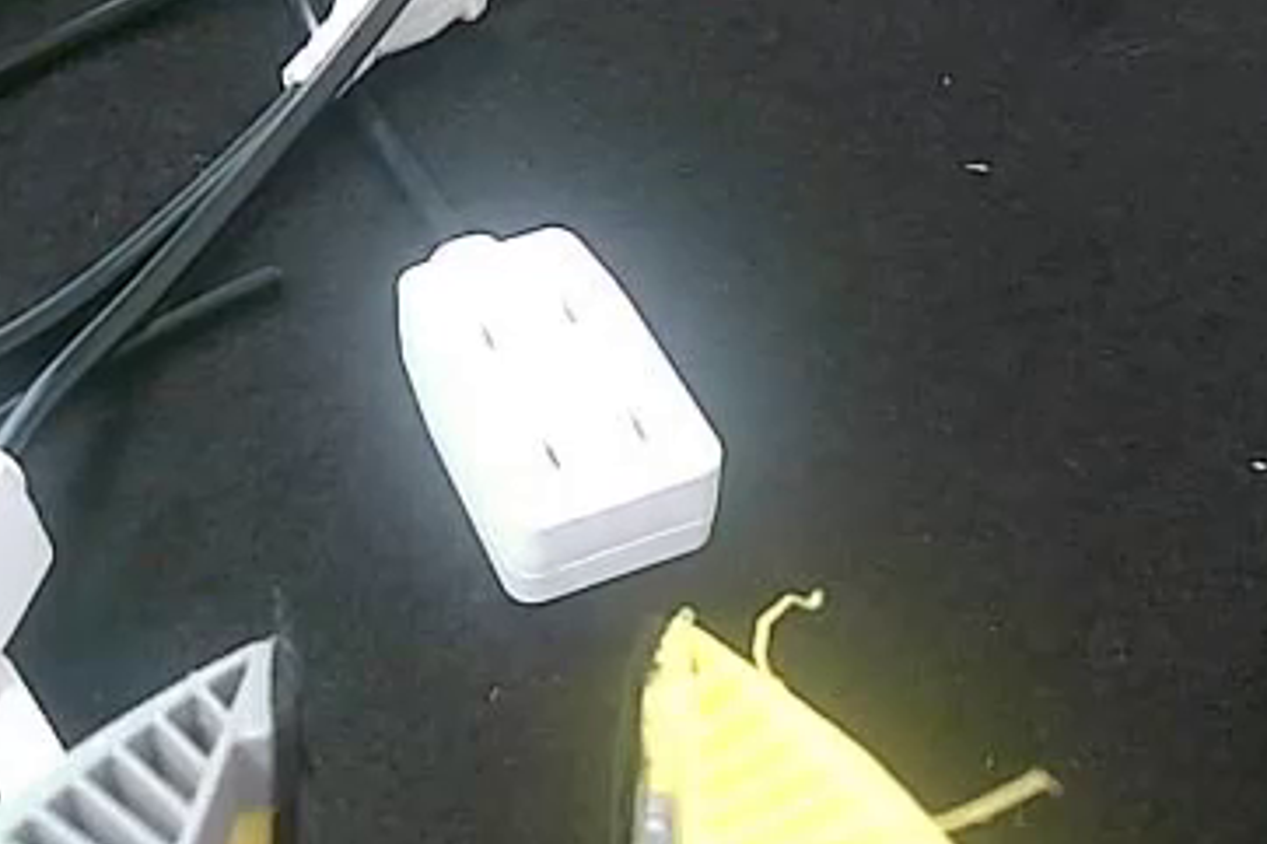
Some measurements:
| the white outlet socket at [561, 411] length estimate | 5.3 centimetres |
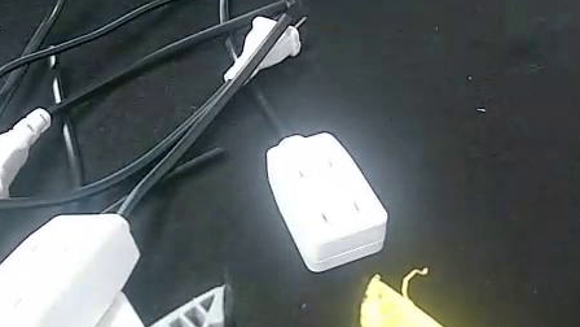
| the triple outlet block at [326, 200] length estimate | 5.3 centimetres |
